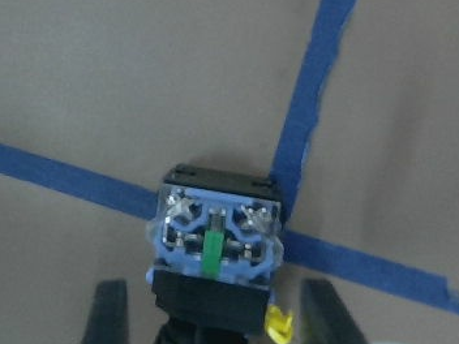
### Find the offset of the contact block at x=215, y=241 from the fingertip point, expressed in the gripper frame. (in centimetres)
0.0 right; 2.1 up; 0.1 back

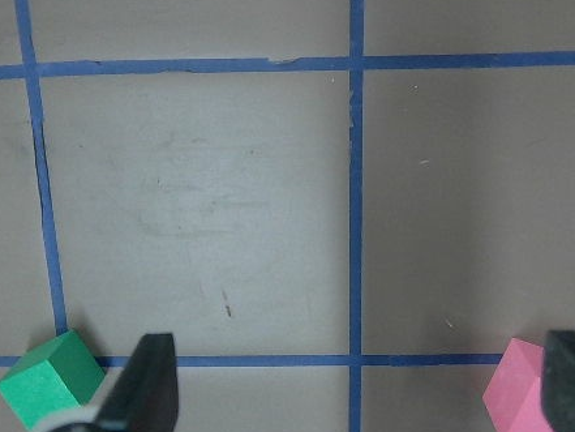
### Find the offset of the pink cube at x=519, y=397 from the fingertip point, expressed in the gripper frame. (in centimetres)
13.1 right; 16.2 down; 25.8 forward

